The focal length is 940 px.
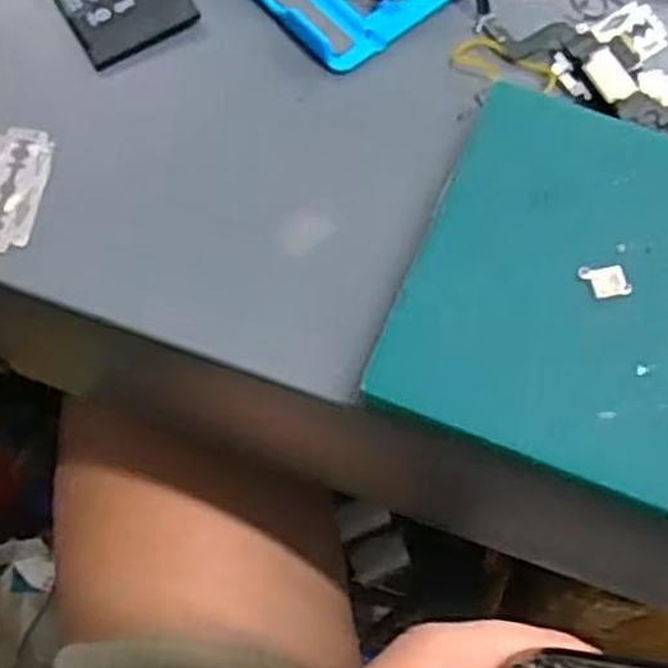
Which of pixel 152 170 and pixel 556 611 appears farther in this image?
pixel 556 611

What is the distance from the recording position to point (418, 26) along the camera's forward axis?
1.004 feet

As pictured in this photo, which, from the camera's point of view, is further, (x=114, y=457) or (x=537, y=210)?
(x=114, y=457)

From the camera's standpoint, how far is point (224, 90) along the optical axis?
11.77 inches

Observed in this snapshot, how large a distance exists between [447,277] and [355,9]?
0.106m

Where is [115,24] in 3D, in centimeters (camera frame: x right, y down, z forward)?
(-7.1, -10.0, 30.7)

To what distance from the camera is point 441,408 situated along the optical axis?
0.244 meters

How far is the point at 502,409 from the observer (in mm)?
242

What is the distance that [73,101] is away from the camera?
0.983 ft

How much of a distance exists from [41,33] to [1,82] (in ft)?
0.069

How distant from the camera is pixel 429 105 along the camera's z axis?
0.972ft

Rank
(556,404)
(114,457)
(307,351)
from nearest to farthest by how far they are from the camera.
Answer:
(556,404) < (307,351) < (114,457)

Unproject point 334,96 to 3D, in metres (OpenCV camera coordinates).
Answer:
(0.000, -0.076, 0.298)

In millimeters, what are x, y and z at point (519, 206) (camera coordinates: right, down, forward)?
(53, -36, 263)

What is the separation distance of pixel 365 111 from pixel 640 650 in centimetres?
53.8

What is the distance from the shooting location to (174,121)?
0.968 feet

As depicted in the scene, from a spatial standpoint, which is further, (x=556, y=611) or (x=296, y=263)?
(x=556, y=611)

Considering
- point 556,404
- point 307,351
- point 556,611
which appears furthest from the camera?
point 556,611

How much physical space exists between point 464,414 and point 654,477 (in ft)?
0.165

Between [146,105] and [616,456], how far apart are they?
0.585ft

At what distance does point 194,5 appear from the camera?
310mm

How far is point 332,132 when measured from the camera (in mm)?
293

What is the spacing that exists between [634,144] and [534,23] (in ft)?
0.206
